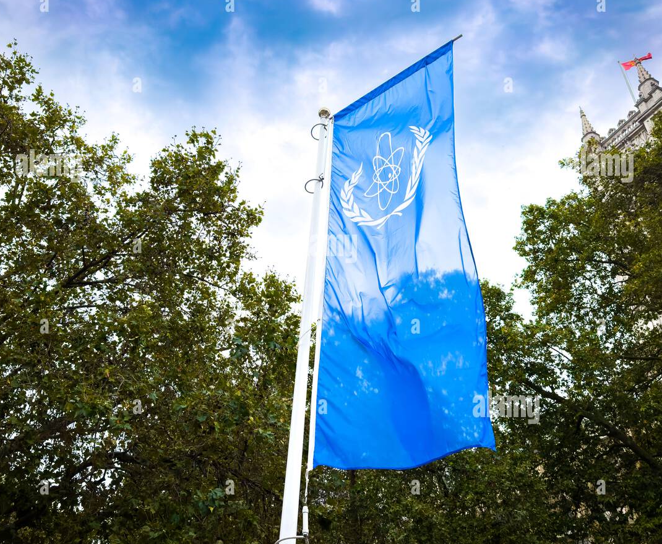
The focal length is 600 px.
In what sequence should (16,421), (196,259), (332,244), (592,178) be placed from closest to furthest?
(332,244)
(16,421)
(196,259)
(592,178)

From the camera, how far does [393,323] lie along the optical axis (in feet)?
20.6

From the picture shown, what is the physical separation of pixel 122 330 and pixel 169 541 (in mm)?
4528

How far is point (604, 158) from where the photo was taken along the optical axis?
837 inches

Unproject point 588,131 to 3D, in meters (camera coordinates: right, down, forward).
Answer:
(28.84, -15.72, 67.95)

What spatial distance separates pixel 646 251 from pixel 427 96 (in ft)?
52.9

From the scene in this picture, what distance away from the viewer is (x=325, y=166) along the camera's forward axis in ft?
23.7

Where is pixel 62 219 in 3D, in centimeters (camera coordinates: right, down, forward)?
(-691, -135, 1545)

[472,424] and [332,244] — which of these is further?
[332,244]

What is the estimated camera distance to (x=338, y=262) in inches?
261

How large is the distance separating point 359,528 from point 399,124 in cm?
1636

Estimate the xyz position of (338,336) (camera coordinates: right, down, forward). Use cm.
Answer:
(8, 67, 623)

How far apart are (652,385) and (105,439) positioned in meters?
16.6

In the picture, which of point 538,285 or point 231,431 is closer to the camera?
point 231,431

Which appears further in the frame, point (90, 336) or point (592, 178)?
point (592, 178)

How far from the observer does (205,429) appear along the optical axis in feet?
43.7

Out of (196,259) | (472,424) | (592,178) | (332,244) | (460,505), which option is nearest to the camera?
(472,424)

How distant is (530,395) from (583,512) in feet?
13.4

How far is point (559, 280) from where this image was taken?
2220cm

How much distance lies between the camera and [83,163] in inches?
634

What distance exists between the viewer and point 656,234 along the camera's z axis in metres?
18.9

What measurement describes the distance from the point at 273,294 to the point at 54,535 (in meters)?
7.71

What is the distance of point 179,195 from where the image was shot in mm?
16228
